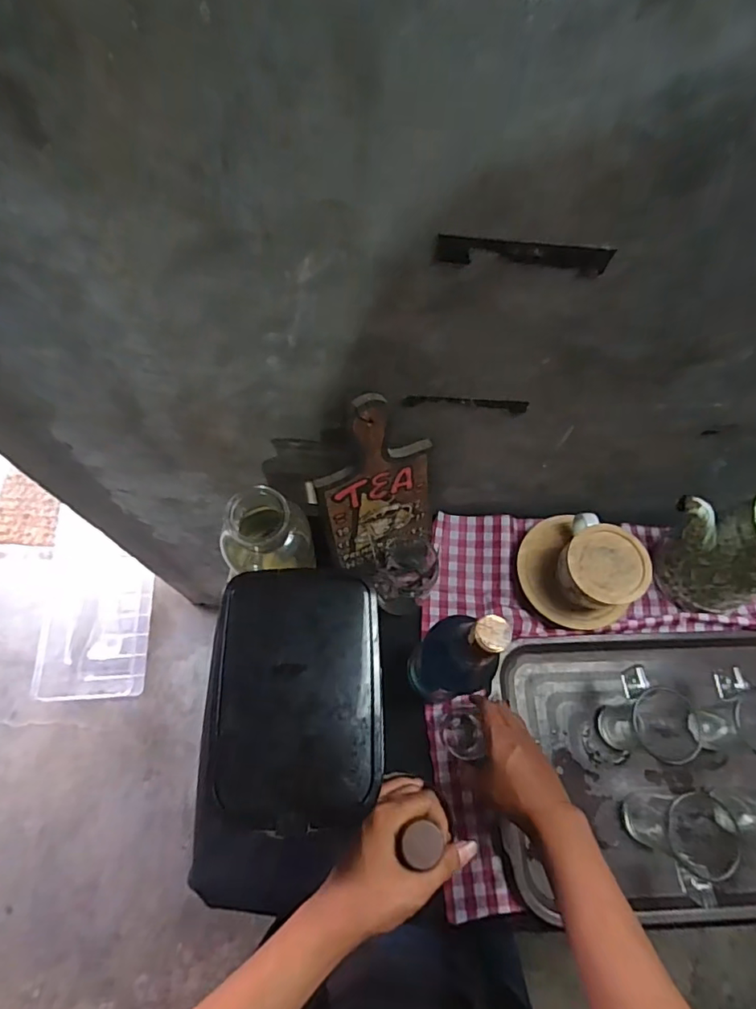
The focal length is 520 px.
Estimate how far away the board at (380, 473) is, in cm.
60.8
